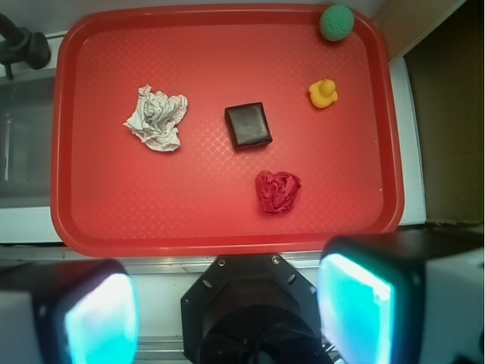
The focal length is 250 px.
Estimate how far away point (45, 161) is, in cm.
27.7
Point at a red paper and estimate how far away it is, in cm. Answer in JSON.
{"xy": [278, 190], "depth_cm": 26.3}
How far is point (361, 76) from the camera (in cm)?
29.8
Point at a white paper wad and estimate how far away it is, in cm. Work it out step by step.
Pixel: (156, 117)
Endpoints: (148, 147), (163, 93)
Span in pixels = sqrt((163 - 148)^2 + (147 - 93)^2) = 56 px
Actual span ≈ 6.1 cm
Distance from the camera = focal length * actual span / span in pixels = 250 * 6.1 / 56 = 27.2 cm
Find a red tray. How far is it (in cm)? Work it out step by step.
Pixel: (75, 220)
Endpoints: (52, 135), (395, 123)
Span in pixels = sqrt((395 - 52)^2 + (135 - 123)^2) = 343 px
Actual span ≈ 38.9 cm
Distance from the camera = focal length * actual span / span in pixels = 250 * 38.9 / 343 = 28.4 cm
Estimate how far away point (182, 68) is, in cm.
28.7
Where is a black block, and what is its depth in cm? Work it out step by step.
Pixel: (248, 126)
Endpoints: (242, 105), (253, 145)
Span in pixels = sqrt((253 - 242)^2 + (145 - 105)^2) = 41 px
Actual span ≈ 4.6 cm
Distance from the camera = focal length * actual span / span in pixels = 250 * 4.6 / 41 = 28.0 cm
